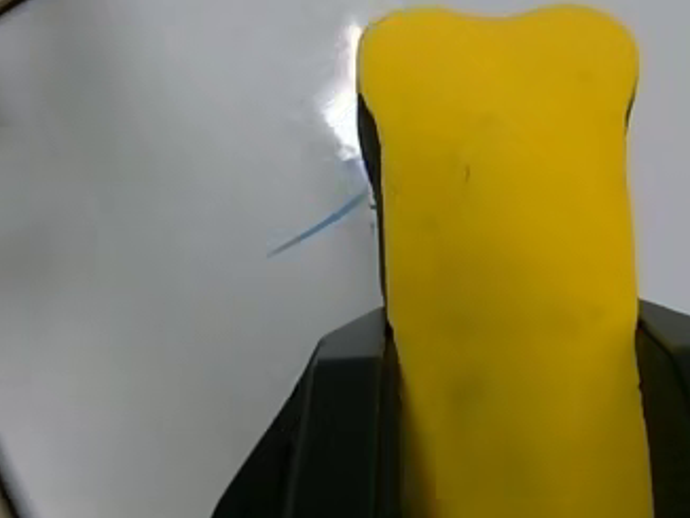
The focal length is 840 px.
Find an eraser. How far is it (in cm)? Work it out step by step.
Pixel: (500, 286)
Endpoints: (383, 292), (637, 284)
Size in pixels = √((637 − 383)² + (292 − 284)²) = 254 px
Actual size ≈ 2.7 cm
Distance from the camera = focal length × actual size / size in pixels = 840 × 2.7 / 254 = 8.9 cm
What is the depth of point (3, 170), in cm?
17.7
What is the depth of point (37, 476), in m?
0.156
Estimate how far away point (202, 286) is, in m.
0.167
